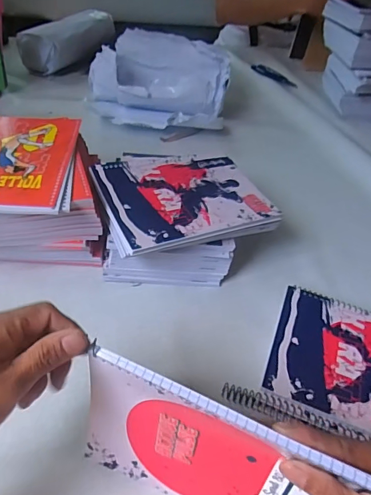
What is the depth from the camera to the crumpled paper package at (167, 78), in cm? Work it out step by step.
Edges: (88, 78), (230, 78)
True size parallel to the image plane ≈ 28.1 cm
Apparent size = 230 - 88 = 142 px
Focal length ≈ 410 px
Depth = focal length * true size / apparent size = 410 * 28.1 / 142 = 81.1 cm
